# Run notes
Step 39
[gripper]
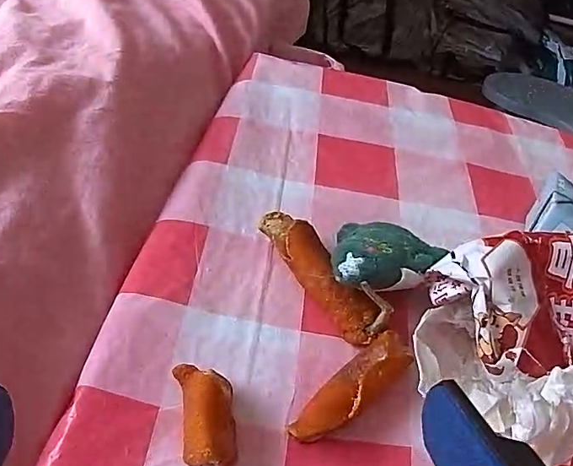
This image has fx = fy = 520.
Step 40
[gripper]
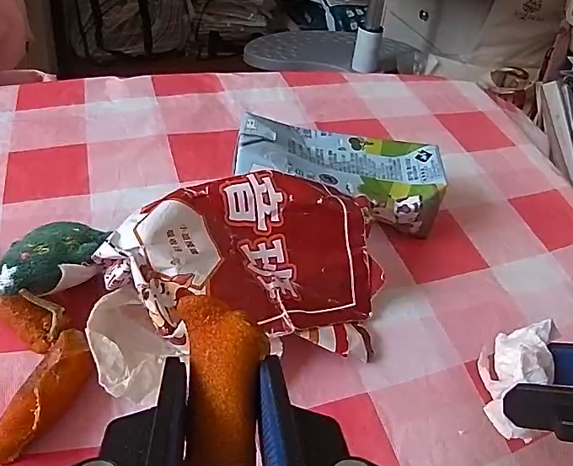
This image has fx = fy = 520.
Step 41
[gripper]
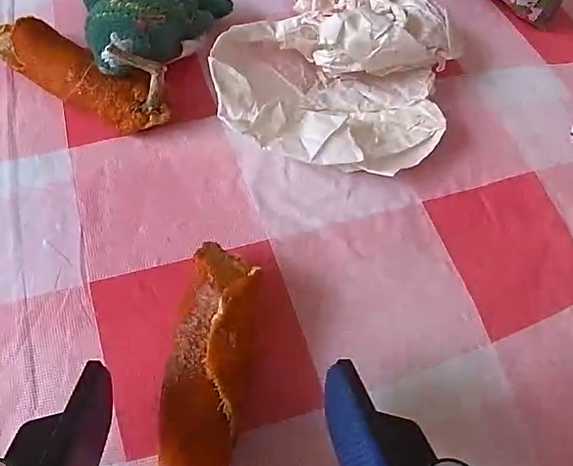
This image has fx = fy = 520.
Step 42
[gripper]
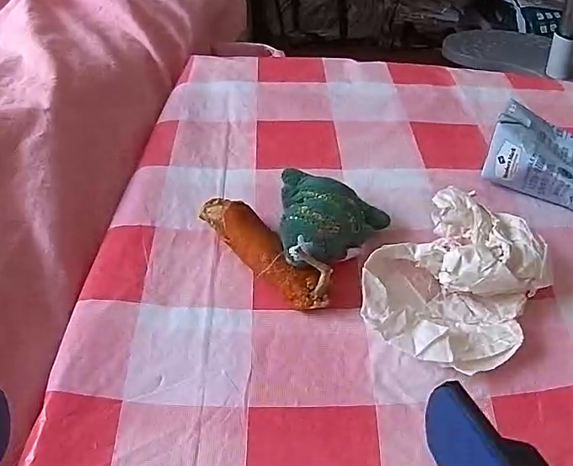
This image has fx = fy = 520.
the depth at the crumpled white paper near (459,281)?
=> 24.8 cm or so.
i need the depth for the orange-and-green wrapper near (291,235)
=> 26.3 cm from the camera.
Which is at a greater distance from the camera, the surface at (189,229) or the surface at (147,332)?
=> The surface at (189,229) is farther.
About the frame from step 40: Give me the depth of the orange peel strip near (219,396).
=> Somewhere near 10.5 cm.
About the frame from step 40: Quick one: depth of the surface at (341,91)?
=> That's 44.2 cm.
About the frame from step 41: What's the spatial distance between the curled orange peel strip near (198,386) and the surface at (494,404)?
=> I'd say 9.1 cm.
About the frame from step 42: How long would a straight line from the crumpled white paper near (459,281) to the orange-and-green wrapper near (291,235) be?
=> I get 8.8 cm.
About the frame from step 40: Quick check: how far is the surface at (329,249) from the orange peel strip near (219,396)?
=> I get 15.7 cm.
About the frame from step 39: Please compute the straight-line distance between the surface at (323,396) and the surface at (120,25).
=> My estimate is 30.2 cm.
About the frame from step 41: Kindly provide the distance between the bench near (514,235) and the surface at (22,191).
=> About 17.5 cm apart.
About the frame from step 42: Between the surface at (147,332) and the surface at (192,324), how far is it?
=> Just about 2.3 cm.
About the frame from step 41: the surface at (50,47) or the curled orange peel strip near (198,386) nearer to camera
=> Going with the curled orange peel strip near (198,386).
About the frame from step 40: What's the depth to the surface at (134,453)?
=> The camera is 8.1 cm from the surface at (134,453).
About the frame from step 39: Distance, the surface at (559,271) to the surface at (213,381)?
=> That's roughly 18.2 cm.
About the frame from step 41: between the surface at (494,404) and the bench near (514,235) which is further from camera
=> The bench near (514,235) is farther.
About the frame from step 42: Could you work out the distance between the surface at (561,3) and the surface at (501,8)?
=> About 19.9 cm, straight-line.
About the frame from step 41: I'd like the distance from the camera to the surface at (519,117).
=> Its depth is about 21.0 cm.
